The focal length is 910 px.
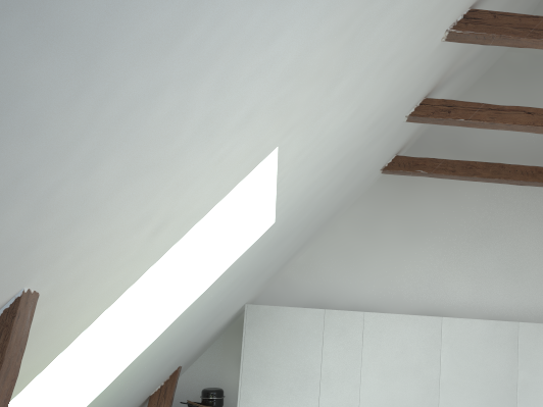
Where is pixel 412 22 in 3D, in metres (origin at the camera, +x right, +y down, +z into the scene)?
(0.58, -0.74, 3.71)

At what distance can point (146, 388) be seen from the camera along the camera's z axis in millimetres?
6031

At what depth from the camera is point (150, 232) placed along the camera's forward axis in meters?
2.99

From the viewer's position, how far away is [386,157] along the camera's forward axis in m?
6.75

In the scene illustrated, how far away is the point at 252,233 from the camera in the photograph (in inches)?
192

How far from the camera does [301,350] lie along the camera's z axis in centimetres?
674

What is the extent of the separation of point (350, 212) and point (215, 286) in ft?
8.73

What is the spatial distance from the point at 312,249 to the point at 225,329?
0.97m

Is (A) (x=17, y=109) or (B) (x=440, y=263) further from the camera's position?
(B) (x=440, y=263)

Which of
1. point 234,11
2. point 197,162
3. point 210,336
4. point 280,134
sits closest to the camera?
point 234,11

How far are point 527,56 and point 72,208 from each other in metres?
6.28

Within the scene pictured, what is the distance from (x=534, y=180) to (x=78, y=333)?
15.5 feet

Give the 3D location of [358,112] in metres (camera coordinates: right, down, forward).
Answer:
(0.42, -0.43, 4.33)

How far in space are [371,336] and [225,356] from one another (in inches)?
47.6

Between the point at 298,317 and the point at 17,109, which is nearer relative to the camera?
the point at 17,109

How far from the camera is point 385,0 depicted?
3.06m

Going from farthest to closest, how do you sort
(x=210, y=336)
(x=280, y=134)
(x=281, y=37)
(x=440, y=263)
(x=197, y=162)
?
(x=440, y=263) → (x=210, y=336) → (x=280, y=134) → (x=197, y=162) → (x=281, y=37)

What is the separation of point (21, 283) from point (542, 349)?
5217 mm

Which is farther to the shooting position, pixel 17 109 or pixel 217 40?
pixel 217 40

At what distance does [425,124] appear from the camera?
23.4ft

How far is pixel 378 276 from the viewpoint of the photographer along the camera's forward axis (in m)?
7.33

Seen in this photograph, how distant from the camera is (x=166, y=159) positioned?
2528 millimetres

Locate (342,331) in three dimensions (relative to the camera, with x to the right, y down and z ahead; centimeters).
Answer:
(53, 96, 677)
